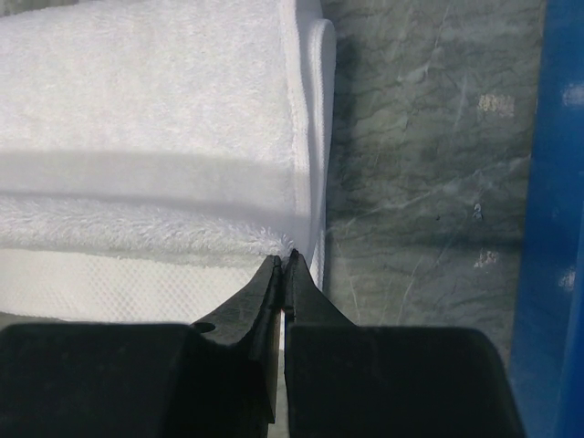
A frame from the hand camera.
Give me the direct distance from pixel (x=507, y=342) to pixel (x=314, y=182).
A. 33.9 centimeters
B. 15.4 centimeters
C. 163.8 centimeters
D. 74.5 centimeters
B
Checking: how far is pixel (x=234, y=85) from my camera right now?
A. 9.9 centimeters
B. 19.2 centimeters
B
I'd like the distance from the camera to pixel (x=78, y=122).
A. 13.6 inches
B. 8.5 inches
B
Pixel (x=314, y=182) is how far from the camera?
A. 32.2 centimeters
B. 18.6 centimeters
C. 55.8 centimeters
B
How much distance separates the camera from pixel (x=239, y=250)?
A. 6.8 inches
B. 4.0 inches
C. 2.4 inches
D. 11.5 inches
A
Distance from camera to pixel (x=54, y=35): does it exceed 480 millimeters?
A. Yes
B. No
B
